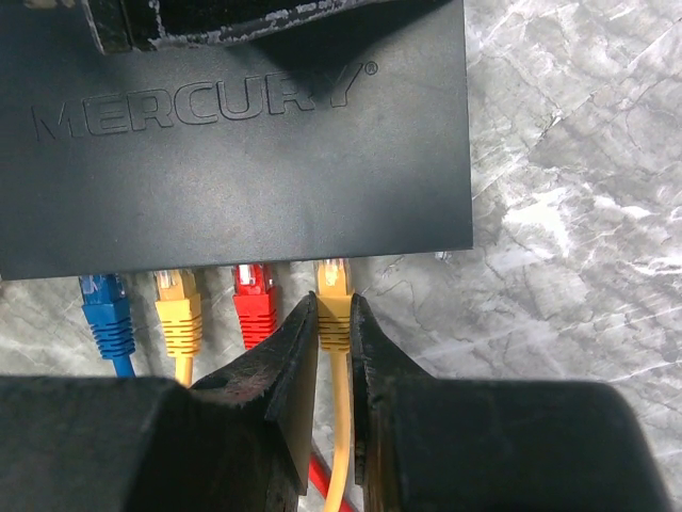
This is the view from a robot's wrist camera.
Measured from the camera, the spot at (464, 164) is 12.4 centimeters away.
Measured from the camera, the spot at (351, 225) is 13.0 centimeters away.
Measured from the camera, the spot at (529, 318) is 15.0 centimeters away.
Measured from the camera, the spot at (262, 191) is 13.0 centimeters away.
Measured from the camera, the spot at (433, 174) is 12.5 centimeters away.
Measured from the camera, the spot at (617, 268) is 14.4 centimeters away.
